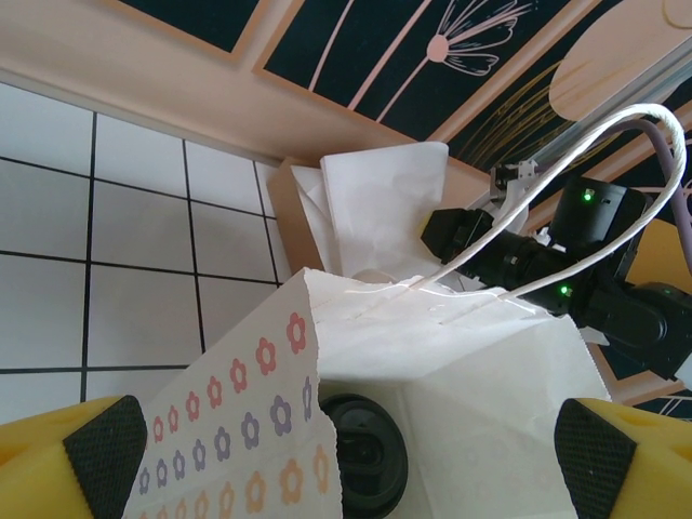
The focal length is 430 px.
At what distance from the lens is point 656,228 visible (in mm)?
702

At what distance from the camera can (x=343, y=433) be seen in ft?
0.996

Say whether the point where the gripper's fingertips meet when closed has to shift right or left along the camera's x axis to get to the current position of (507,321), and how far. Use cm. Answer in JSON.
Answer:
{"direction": "right", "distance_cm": 10.3}

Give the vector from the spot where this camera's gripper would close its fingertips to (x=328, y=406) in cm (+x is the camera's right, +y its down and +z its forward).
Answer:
(-1.3, 7.3, 22.3)

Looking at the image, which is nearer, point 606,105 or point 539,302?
point 539,302

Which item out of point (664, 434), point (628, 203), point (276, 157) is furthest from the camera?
point (276, 157)

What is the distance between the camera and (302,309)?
14.6cm

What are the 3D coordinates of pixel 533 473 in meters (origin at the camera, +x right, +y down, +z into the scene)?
(0.124, 0.138, 0.277)

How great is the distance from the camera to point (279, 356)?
0.514 feet

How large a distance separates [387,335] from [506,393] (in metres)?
0.100

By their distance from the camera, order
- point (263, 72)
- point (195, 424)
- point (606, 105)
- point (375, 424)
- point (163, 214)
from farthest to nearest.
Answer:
point (606, 105) → point (263, 72) → point (163, 214) → point (375, 424) → point (195, 424)

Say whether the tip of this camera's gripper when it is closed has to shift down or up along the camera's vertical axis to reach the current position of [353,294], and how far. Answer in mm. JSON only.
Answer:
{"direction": "up", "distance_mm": 21}

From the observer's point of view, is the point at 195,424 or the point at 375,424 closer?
the point at 195,424

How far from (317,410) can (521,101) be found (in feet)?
2.332

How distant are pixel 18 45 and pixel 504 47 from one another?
586 mm

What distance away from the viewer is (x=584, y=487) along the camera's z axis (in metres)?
0.085

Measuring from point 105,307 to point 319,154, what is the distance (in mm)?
412

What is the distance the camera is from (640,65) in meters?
0.695

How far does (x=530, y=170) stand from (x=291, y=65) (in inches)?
12.38

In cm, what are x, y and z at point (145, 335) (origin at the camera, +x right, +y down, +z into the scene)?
(-17.7, 6.6, 38.0)

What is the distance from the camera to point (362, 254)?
1.845 feet

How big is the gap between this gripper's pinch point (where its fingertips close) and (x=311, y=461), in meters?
0.051

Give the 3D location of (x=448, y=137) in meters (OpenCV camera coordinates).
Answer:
(0.178, -0.211, 0.727)

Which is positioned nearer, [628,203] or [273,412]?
[273,412]

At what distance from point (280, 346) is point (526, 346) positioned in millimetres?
199

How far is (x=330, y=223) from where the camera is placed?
562mm

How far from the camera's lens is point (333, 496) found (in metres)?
0.123
